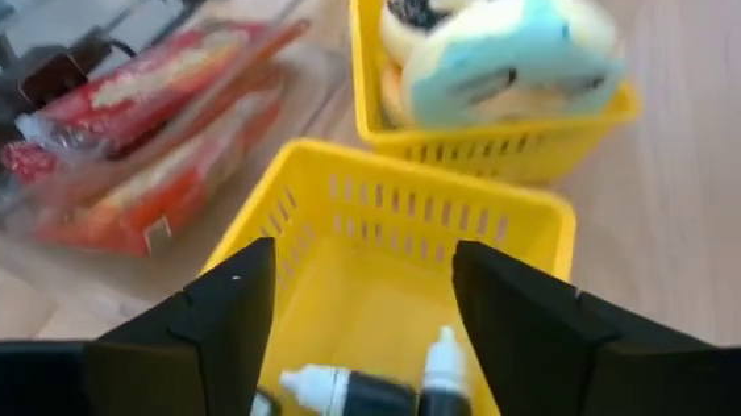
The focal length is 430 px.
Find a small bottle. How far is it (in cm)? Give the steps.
Location: (338, 391)
Opposite edges: (288, 390), (413, 390)
Span in the image = 413 - 288 = 125 px
True span ≈ 4.6 cm
Depth = focal length × true span / span in the image = 430 × 4.6 / 125 = 15.8 cm
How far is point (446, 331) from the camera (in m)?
0.163
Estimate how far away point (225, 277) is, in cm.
8.0
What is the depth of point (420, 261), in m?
0.189
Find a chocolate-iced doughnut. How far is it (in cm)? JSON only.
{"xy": [412, 16], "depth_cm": 21.2}
